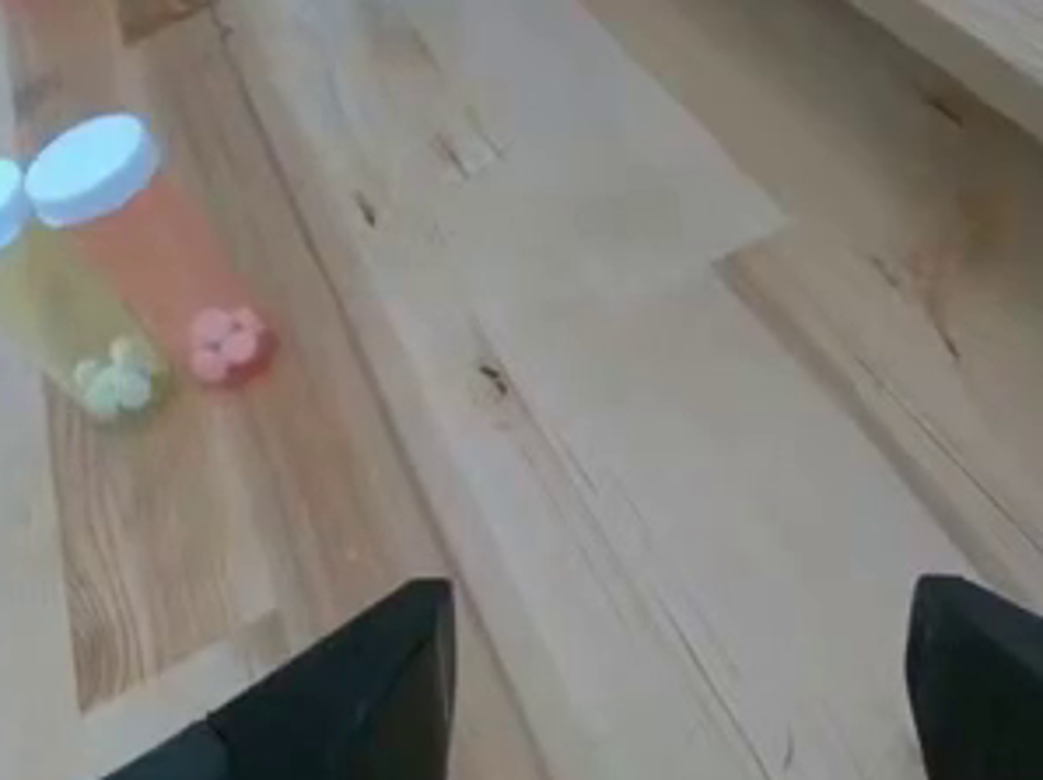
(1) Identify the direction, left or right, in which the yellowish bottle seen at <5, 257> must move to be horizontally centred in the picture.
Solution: Right
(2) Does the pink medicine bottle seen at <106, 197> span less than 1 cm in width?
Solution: No
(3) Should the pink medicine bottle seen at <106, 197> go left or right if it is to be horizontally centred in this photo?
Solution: Right
